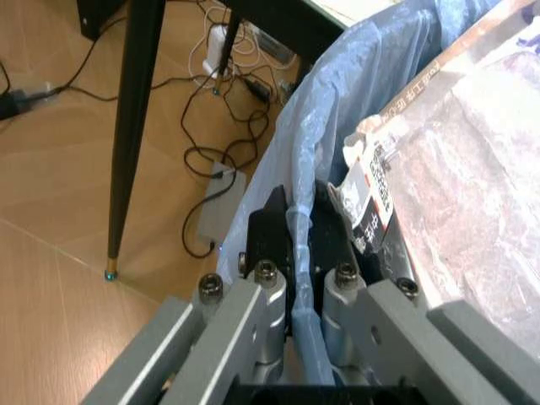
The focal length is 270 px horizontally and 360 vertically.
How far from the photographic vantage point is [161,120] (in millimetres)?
1108

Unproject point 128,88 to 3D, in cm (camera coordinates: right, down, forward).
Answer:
(-22.3, -13.8, 43.2)

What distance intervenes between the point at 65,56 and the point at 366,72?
1.315 metres

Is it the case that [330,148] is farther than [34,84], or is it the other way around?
[34,84]

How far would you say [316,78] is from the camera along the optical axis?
14.0 centimetres

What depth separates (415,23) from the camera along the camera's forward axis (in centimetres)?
16.0

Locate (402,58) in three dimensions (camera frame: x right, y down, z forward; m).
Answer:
(0.079, -0.066, 0.164)

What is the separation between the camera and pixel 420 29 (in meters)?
0.162

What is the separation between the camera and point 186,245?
92.4 cm

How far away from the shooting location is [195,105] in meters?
1.208

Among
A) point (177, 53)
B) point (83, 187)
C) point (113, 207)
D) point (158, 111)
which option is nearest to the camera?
point (113, 207)

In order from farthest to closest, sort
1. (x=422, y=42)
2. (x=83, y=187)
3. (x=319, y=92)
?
(x=83, y=187)
(x=422, y=42)
(x=319, y=92)

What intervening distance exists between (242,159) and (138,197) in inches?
16.85

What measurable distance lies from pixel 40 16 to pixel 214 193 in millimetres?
918

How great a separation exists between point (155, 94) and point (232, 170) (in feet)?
1.391

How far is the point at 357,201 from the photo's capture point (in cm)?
12.5

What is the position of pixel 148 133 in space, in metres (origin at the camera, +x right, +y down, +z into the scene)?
(-0.466, -0.205, 1.058)

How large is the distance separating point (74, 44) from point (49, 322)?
85.8cm

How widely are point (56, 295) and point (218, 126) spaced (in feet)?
2.407

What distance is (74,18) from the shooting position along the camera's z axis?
117.2cm

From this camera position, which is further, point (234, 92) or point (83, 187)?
point (234, 92)

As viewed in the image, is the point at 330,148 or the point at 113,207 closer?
the point at 330,148

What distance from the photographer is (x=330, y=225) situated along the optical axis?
0.387 feet
